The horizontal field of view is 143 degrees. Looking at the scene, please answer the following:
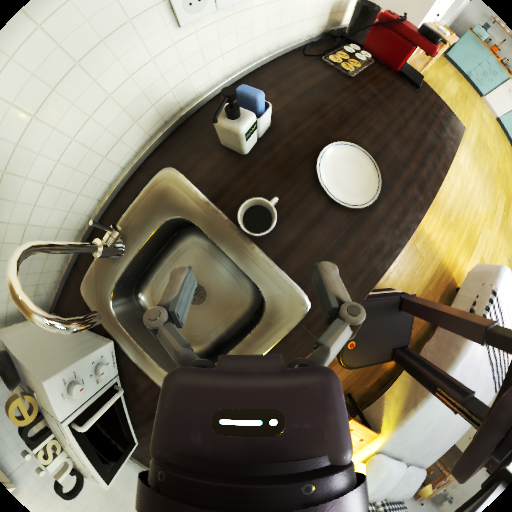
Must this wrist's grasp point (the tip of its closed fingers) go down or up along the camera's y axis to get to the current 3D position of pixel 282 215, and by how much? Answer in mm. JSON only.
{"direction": "up", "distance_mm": 92}

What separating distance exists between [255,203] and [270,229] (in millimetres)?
64

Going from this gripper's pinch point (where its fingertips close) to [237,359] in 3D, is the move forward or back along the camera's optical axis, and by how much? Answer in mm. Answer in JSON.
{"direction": "back", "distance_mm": 59}

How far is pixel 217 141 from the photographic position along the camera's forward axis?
1.344 ft

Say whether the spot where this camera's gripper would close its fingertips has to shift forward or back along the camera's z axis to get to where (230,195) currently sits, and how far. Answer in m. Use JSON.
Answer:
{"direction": "forward", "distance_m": 0.292}

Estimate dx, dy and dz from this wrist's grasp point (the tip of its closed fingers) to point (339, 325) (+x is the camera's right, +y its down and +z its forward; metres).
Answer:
(0.037, 0.019, -0.041)

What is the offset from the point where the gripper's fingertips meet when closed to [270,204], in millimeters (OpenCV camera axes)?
(27, -100, 232)

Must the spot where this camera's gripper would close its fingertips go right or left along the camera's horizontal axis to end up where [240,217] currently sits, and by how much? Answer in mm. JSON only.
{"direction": "left", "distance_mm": 26}

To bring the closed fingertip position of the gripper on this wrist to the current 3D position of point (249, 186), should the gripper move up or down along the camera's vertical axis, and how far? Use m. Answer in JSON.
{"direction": "up", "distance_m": 0.154}

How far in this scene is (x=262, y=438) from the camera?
1.45 inches

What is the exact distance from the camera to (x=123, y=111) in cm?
26.6

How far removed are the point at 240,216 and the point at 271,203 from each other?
6.0 centimetres

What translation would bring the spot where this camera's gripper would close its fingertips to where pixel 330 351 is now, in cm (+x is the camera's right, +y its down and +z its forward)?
(3.1, 2.7, -4.9)

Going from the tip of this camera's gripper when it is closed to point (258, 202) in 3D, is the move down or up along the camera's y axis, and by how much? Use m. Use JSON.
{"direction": "up", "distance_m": 0.109}

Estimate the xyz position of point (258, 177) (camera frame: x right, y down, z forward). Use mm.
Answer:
(5, -164, 409)

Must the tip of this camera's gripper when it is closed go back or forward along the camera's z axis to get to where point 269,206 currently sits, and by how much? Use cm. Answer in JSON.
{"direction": "forward", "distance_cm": 24.5}

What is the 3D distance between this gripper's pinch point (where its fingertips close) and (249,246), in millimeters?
290

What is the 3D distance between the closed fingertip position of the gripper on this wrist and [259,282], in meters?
0.29

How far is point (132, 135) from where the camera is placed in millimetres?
336

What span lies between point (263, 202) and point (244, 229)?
2.45 inches
